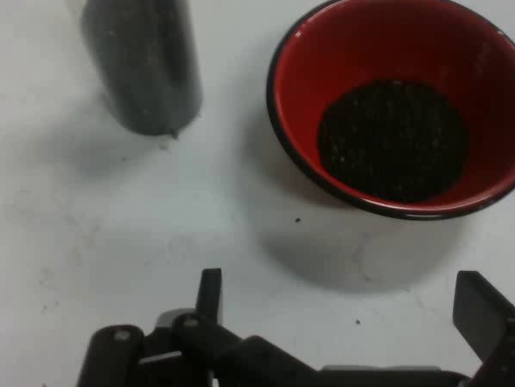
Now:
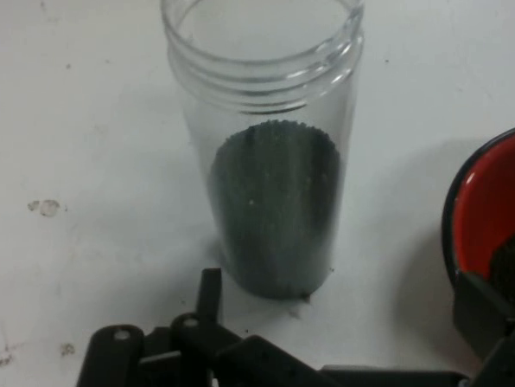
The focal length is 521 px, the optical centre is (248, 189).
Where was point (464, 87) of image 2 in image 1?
out of view
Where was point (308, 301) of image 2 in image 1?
[176, 137]
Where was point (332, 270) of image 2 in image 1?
[200, 117]
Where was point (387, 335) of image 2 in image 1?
[237, 165]
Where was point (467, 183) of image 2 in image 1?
[298, 35]
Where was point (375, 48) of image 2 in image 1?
out of view
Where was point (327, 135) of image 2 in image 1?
out of view
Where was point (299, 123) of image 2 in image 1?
out of view
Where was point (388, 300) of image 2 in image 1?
[242, 140]
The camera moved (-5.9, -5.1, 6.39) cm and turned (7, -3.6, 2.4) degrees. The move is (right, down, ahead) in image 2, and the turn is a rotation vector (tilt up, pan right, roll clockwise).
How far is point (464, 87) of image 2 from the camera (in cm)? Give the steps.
Same point in image 1: out of view, so can't triangulate
Depth by eye ≈ 36.3 cm
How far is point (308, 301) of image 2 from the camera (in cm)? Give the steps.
Same point in image 1: (176, 137)
Lens distortion: small
Corrected for the turn = (176, 137) rotated by (-7, 3.6, -2.4) degrees = (209, 203)
Disparity in x = 209 - 308 = -99 px
Pixels from centre = 209 - 248 = -39 px
Depth = (focal length · move right - pixels from centre · move ahead) / disparity = (521 · (-5.9) - (-39) · 6.39) / (-99) = (-3073.9 - (-249.21)) / (-99) = -2824.69 / (-99) = 28.5 cm
